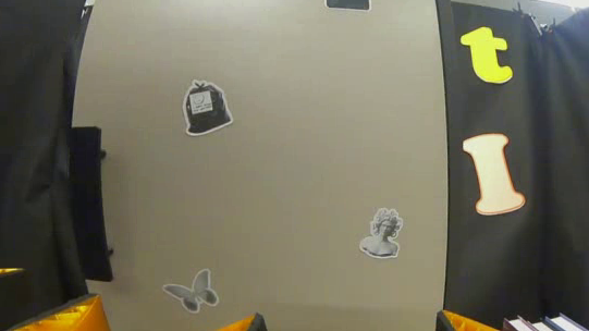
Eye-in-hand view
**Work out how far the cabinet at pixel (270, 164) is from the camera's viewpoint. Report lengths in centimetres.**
26.7

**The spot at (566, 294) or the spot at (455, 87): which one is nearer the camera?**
spot at (455, 87)

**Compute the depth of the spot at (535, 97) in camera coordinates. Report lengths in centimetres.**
99.3

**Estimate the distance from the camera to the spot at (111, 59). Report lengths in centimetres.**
27.7

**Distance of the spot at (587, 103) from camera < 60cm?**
No.

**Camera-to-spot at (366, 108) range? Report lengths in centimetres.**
26.6

